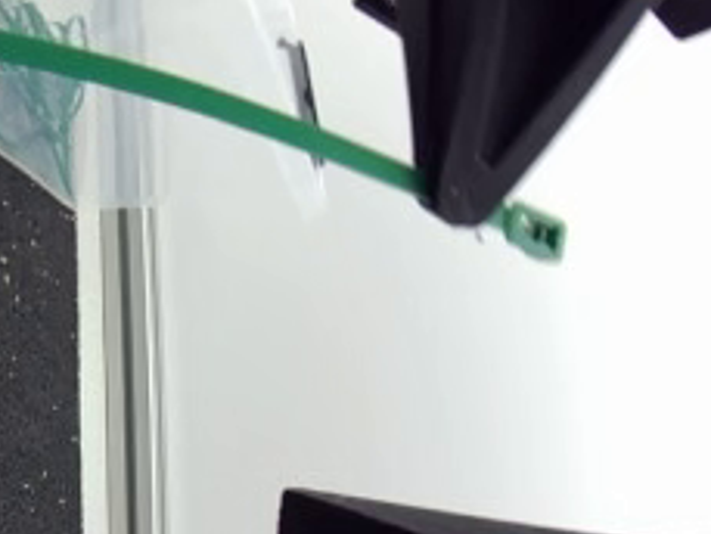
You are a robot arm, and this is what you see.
### Who is nearer to the camera, pixel (20, 144) or pixel (380, 516)?
A) pixel (380, 516) B) pixel (20, 144)
A

### How far is pixel (358, 389) from where the picture was taken?
A) 57.4 cm B) 106.1 cm C) 16.8 cm D) 31.1 cm
A

### distance from camera to pixel (277, 333)?
A) 144.8 cm B) 92.2 cm C) 58.8 cm D) 227.4 cm
C

